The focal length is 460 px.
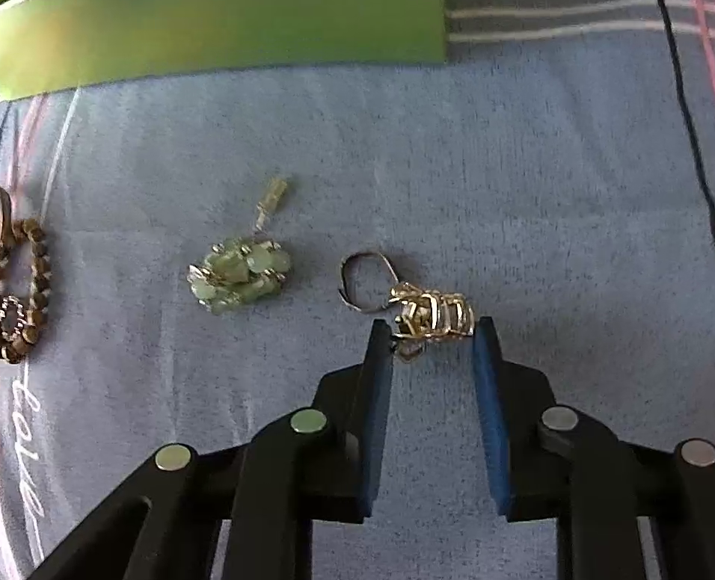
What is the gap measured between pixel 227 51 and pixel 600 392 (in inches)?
7.24

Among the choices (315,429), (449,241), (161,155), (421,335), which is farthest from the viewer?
(161,155)

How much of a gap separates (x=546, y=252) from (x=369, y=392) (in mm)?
78

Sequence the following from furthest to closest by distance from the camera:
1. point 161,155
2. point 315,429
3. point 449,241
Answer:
point 161,155
point 449,241
point 315,429

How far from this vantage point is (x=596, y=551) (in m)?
0.050

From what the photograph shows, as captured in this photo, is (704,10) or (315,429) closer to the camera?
(315,429)

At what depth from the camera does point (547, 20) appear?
0.149m

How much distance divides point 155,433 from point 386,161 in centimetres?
13.3

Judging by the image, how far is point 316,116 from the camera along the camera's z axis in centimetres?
16.4

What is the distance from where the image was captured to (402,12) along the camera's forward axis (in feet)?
0.430

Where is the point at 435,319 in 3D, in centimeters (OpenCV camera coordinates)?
(2.0, 0.8, 12.0)

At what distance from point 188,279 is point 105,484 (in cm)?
9.7

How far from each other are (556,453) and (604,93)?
5.25 inches

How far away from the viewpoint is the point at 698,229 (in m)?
0.125

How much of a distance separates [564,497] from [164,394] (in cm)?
14.1

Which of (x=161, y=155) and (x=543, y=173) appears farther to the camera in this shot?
(x=161, y=155)

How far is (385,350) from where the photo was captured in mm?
113

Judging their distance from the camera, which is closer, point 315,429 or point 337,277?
point 315,429

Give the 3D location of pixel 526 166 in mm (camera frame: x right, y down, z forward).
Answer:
(56, -41, 143)

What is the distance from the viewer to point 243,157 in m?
0.168

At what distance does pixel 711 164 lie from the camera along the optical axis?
4.96 inches

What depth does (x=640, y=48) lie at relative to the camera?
0.452 feet

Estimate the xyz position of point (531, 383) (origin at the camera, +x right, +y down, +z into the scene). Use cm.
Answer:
(3.6, 2.1, 9.2)
